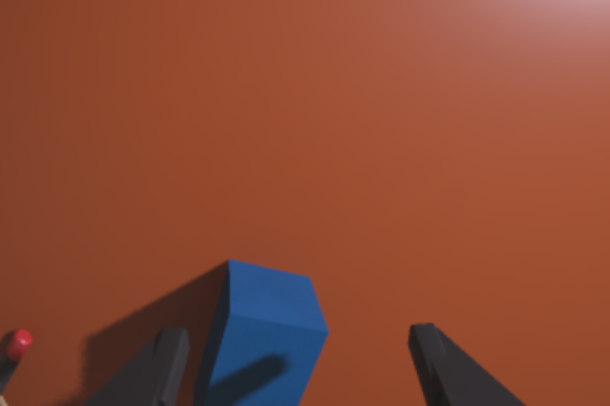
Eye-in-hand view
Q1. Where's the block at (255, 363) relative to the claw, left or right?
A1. Left

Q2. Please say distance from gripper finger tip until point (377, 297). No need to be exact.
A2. About 74 millimetres

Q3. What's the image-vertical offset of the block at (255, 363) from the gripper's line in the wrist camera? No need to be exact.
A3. 23 millimetres down

